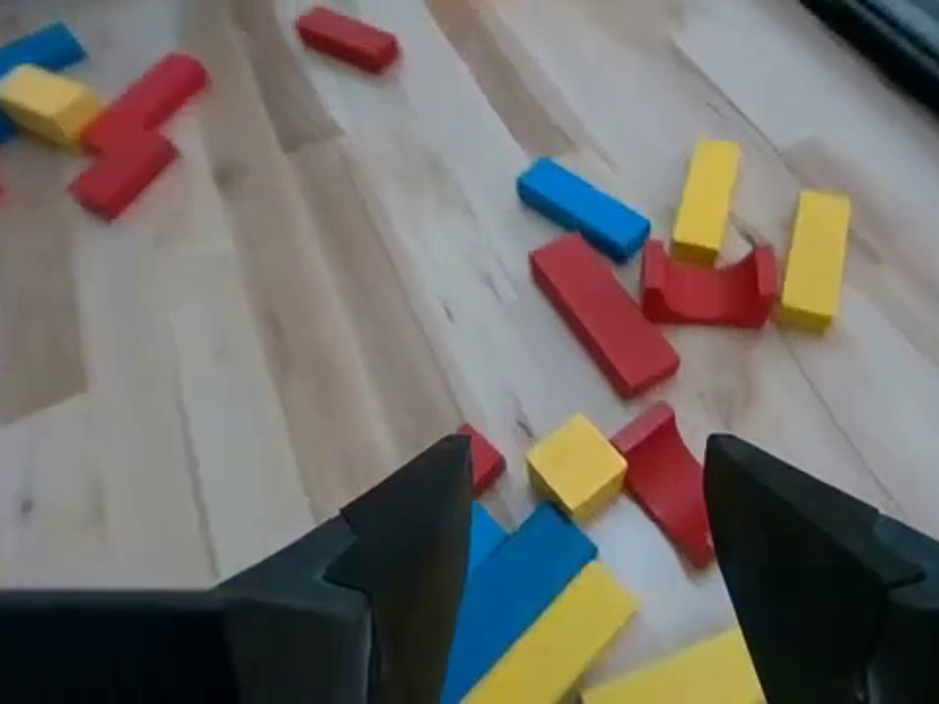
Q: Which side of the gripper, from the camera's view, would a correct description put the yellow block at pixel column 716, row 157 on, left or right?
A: right
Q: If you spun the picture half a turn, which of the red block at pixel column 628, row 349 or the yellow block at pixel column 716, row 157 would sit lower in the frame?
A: the yellow block
